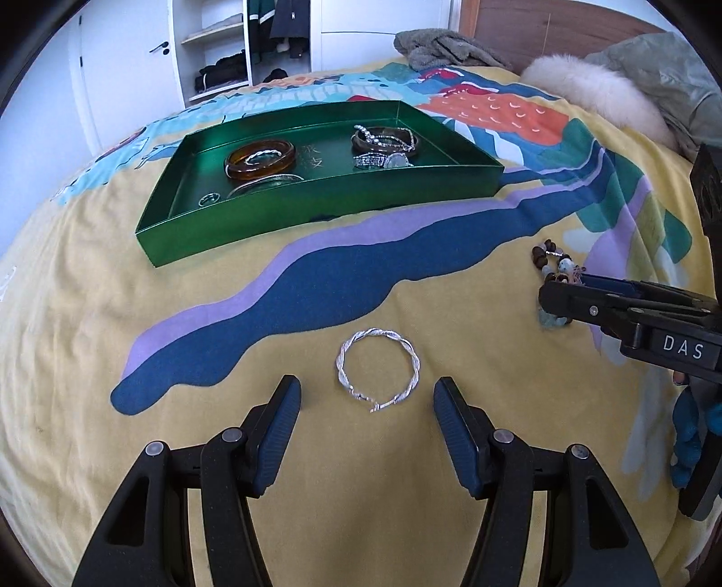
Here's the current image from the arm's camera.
The real-world distance between the point at (556, 174) and the point at (384, 291) is approximately 27.5 centimetres.
As the crow flies, the point at (371, 516) to the point at (178, 273) is 17.9 centimetres.
The difference in camera distance, the point at (291, 102) minus the point at (178, 273), is 23.0 centimetres.
The point at (537, 414) is at a depth of 11.2 centimetres.
The point at (518, 263) appears at a camera distance of 17.0 centimetres.
The segment joining the point at (537, 414) and the point at (518, 263) has a length of 10.4 centimetres.
